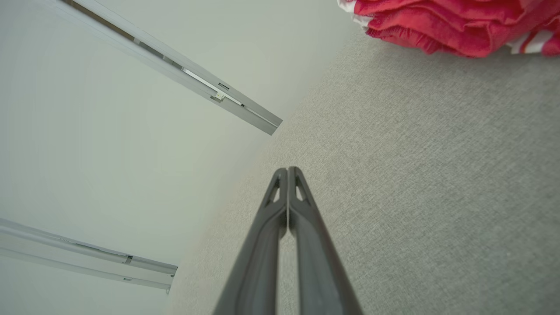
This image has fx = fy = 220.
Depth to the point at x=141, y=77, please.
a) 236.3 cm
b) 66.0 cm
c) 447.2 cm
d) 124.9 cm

b

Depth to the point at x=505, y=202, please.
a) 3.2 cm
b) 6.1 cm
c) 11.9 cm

c

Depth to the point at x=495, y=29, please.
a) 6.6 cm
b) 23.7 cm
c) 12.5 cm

c

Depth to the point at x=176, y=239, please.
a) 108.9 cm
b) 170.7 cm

a

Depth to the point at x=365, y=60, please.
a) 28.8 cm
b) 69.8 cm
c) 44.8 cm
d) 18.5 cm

a

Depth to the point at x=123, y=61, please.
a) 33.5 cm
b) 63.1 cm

b

